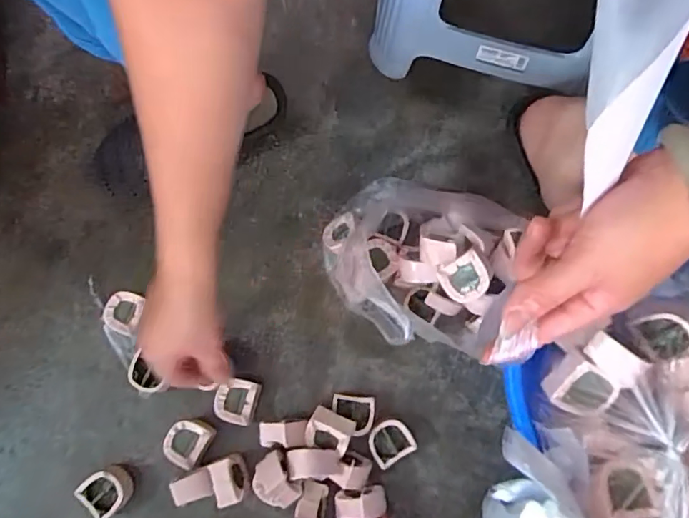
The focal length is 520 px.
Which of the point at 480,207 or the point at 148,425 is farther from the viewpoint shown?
the point at 148,425

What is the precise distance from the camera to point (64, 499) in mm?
554

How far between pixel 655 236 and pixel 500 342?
0.11 metres

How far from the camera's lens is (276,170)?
650 millimetres

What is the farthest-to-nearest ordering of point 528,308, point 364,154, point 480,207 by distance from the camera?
point 364,154, point 480,207, point 528,308

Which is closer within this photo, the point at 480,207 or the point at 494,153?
the point at 480,207

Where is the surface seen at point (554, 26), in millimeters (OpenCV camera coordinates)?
(256, -282, 627)

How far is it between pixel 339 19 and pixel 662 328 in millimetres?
542

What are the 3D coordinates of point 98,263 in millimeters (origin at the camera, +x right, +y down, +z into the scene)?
(-299, 6, 629)

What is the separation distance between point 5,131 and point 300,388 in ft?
1.65

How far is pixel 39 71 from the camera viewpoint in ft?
2.29

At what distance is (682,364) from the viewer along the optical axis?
0.41 metres

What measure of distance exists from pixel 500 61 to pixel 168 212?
16.19 inches

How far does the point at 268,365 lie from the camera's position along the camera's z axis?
0.60 metres

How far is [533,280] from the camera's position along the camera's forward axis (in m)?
0.28

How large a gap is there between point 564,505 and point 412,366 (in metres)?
0.26

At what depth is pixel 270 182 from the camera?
0.65 meters

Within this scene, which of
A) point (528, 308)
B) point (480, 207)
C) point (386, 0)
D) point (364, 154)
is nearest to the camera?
point (528, 308)

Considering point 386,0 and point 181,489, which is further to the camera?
point 386,0

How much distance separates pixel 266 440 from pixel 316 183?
1.007 ft

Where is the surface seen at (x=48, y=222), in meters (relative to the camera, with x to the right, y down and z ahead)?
(-0.371, -0.046, 0.649)

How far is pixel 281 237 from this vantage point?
2.083ft

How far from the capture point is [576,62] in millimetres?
546
